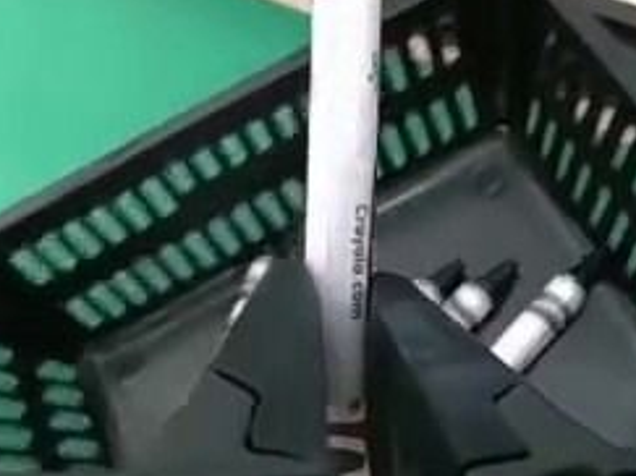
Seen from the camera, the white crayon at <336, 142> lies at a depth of 113 mm.
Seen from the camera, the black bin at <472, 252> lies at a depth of 210 mm.
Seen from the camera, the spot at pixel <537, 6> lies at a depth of 180 mm.
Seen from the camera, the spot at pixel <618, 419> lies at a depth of 187 mm.
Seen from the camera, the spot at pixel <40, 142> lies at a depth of 262 mm.
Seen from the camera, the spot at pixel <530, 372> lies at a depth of 196 mm.
